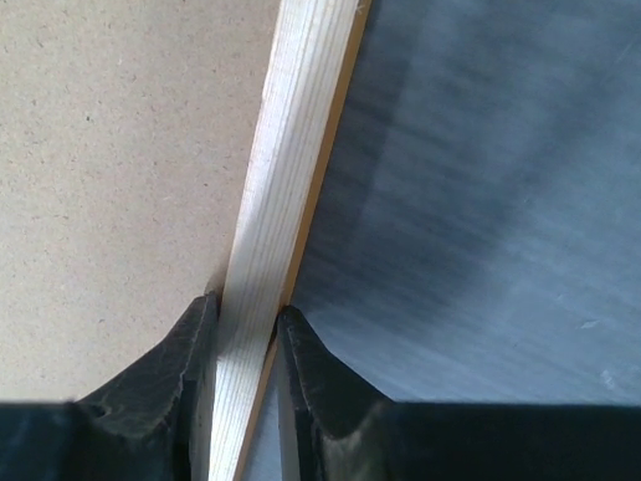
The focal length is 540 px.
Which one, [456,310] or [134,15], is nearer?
[134,15]

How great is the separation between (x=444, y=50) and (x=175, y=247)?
0.281 ft

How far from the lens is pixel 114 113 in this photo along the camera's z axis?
135mm

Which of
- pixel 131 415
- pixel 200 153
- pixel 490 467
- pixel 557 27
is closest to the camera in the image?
pixel 490 467

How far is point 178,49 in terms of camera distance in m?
0.127

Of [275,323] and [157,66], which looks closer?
[157,66]

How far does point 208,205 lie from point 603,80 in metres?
0.094

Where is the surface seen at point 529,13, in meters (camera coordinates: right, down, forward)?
(0.042, -0.046, 0.114)

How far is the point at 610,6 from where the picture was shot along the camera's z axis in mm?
111

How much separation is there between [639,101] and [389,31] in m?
0.053

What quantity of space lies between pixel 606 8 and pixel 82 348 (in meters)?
0.171

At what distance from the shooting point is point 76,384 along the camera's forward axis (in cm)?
18.3

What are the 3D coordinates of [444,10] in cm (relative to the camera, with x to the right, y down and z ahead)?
(2.5, -4.8, 11.7)

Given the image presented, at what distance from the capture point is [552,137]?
123 mm

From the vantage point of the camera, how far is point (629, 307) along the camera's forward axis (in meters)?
0.135

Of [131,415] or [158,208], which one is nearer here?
[131,415]

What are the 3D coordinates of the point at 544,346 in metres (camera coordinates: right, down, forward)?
(0.057, 0.027, 0.144)

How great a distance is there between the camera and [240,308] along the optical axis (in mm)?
150

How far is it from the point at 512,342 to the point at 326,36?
3.55 inches

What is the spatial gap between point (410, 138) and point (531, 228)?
3.5 cm

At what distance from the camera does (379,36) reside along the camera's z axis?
4.78 inches

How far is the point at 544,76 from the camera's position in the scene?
0.119 meters

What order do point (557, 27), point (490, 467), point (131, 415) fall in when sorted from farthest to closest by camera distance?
point (557, 27) → point (131, 415) → point (490, 467)
